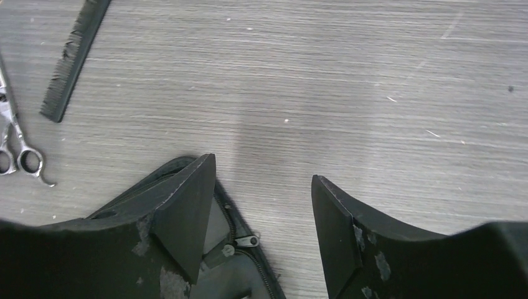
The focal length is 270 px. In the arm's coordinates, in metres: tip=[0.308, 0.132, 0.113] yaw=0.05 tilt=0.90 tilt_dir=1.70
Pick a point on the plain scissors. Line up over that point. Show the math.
Plain scissors: at (8, 110)
Going straight down, the gripper lands at: (272, 169)
Offset right in the picture ≈ -0.261 m
Offset up in the picture ≈ 0.056 m
Picture right, in the arm's axes = (cos(yaw), sin(yaw)) = (cos(0.05), sin(0.05)) = (0.999, 0.050)
Picture up, in the arm's axes = (-sin(yaw), cos(yaw)) = (-0.050, 0.999)
Move = offset right * picture right + offset up * picture up = -0.261 * (0.999, 0.050) + 0.056 * (-0.050, 0.999) = (-0.264, 0.043) m
Goal = tip + move = (0.308, 0.132) + (-0.264, 0.043) = (0.044, 0.175) m
Length of the move = sqrt((-0.264)^2 + 0.043^2) = 0.267 m
Lined up already (within 0.02 m)? 0.267 >= 0.02, so no
